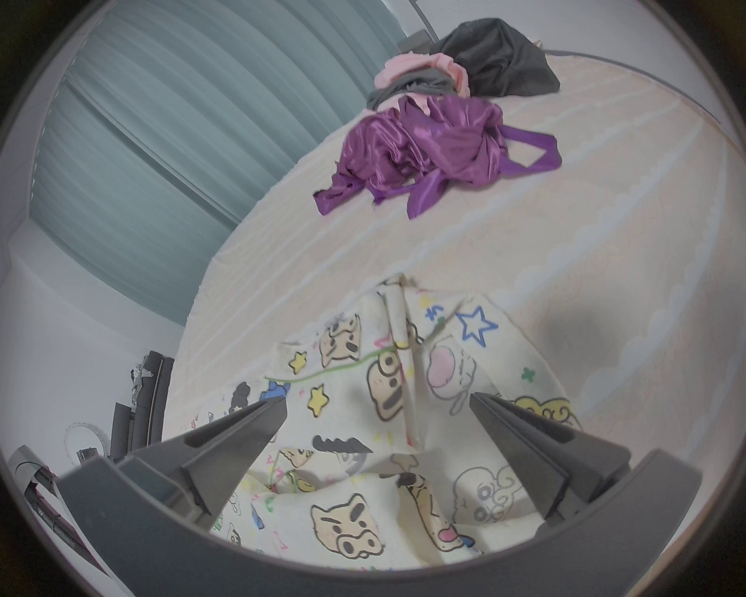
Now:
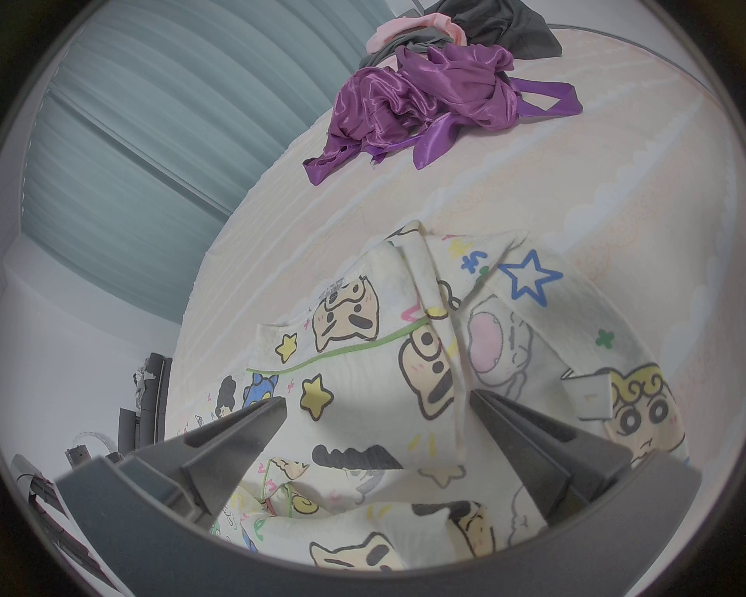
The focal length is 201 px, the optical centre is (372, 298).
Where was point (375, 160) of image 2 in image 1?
[376, 202]
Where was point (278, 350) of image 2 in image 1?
[290, 363]
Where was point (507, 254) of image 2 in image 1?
[460, 307]
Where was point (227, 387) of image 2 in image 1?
[242, 391]
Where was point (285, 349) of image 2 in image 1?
[297, 363]
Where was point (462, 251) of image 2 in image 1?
[427, 304]
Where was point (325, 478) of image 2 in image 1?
[322, 462]
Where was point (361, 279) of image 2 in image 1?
[355, 316]
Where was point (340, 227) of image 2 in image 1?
[344, 263]
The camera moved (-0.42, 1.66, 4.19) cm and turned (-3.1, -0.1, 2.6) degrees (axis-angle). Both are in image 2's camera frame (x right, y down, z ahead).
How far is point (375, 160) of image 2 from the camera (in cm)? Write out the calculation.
In image 1: (376, 202)
Lens distortion: too large to triangulate
Depth by eye ≈ 20.2 cm
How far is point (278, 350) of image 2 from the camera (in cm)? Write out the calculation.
In image 1: (290, 363)
Lens distortion: too large to triangulate
Depth by eye ≈ 13.6 cm
